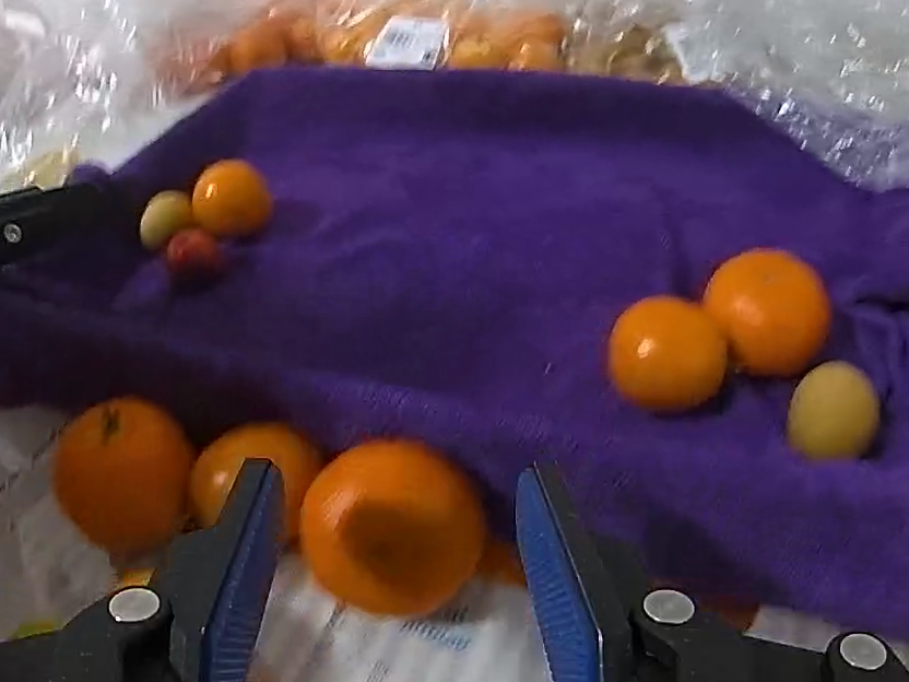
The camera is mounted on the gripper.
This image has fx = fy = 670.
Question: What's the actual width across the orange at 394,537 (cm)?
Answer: 4.0 centimetres

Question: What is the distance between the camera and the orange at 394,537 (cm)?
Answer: 13.6 centimetres

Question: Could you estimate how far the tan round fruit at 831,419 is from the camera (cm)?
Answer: 14.5 centimetres

